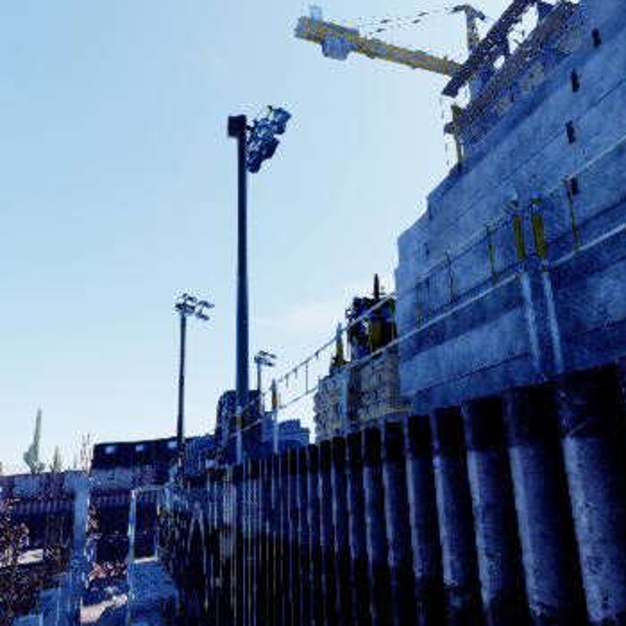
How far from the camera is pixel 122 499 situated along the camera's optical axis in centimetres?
5861

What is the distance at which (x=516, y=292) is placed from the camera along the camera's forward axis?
176 inches

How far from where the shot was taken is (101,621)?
33.1 meters

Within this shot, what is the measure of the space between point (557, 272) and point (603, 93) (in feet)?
4.20

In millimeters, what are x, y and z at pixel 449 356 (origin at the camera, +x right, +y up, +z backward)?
(1347, -416, -5377)

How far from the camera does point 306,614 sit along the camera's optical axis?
24.3 ft

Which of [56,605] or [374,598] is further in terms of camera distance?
[56,605]

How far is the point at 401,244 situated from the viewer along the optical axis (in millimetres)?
6718

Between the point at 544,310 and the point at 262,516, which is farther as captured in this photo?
the point at 262,516

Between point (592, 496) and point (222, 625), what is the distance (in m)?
12.8

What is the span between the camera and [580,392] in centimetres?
284

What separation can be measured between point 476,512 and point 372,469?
1931 millimetres

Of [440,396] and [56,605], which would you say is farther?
[56,605]

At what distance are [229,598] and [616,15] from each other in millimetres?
12693

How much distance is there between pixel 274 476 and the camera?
30.4 ft

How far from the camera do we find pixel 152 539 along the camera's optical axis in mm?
58463

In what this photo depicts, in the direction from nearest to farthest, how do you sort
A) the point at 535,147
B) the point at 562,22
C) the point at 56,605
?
the point at 535,147 → the point at 56,605 → the point at 562,22

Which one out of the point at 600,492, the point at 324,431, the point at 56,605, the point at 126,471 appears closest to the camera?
the point at 600,492

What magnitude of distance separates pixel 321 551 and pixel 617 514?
199 inches

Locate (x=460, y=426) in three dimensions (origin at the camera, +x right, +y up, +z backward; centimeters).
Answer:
(112, -84, -416)

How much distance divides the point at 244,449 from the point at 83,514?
2263 centimetres

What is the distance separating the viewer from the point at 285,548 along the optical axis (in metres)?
8.52

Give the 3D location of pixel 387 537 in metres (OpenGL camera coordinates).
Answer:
(0.69, -1.97, -5.05)
